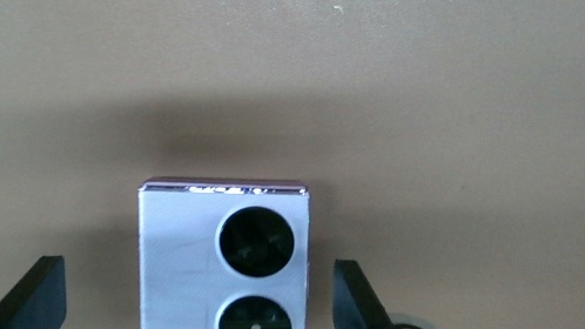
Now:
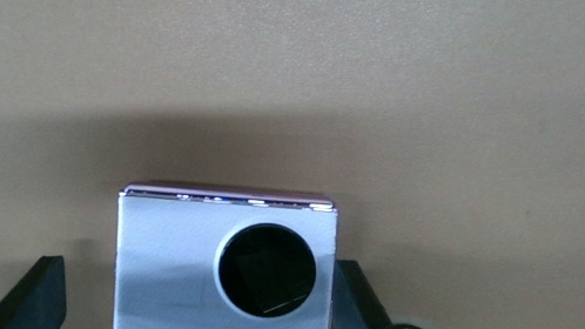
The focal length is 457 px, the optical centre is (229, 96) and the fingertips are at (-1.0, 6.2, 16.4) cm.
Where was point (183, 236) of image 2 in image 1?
[190, 219]
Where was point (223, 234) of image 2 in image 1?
[221, 216]
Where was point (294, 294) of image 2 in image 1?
[278, 257]
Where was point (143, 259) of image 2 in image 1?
[161, 238]
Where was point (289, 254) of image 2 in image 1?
[273, 227]
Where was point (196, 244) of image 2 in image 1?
[201, 225]
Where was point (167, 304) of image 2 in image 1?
[181, 271]
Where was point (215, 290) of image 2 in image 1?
[217, 259]
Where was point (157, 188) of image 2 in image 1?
[169, 183]
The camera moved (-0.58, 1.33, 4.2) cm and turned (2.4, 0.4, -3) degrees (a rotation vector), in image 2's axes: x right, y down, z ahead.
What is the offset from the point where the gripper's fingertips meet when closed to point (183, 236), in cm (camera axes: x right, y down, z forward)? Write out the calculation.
Same point in image 1: (190, 219)
Lens distortion: small
Without the rotation = (190, 219) rotated by (-2.4, -0.4, 3) degrees = (179, 238)
Shift in x = 179 - 183 = -4 px, too small to triangulate
Depth ≈ 15.1 cm
Right of the camera = (x - centre x) × depth / focal length = (183 - 229) × 15.1 / 457 = -1.5 cm
Down from the camera = (y - centre y) × depth / focal length = (236 - 96) × 15.1 / 457 = 4.6 cm
Offset = (right, down, depth) - fingertips = (-1.5, 4.6, 15.1) - (-1.0, 6.2, 16.4) = (-0.5, -1.6, -1.3) cm
Between the fingers? maybe
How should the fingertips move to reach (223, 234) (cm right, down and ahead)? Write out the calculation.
Same point in image 1: (221, 216)
Lens distortion: small
Without the rotation = (221, 216) rotated by (-2.4, -0.4, 3) degrees = (211, 236)
Shift in x = 211 - 223 = -12 px
Pixels from centre = 211 - 229 = -18 px
Depth = (focal length × move right - pixels from centre × move ahead) / shift = (457 × (-0.58) - (-18) × 4.2) / (-12) = (-265.06 - (-75.6)) / (-12) = -189.46 / (-12) = 15.8 cm
Right of the camera = (x - centre x) × depth / focal length = (223 - 229) × 15.8 / 457 = -0.2 cm
Down from the camera = (y - centre y) × depth / focal length = (234 - 96) × 15.8 / 457 = 4.8 cm
Offset = (right, down, depth) - fingertips = (-0.2, 4.8, 15.8) - (-1.0, 6.2, 16.4) = (0.8, -1.4, -0.6) cm
Between the fingers? maybe
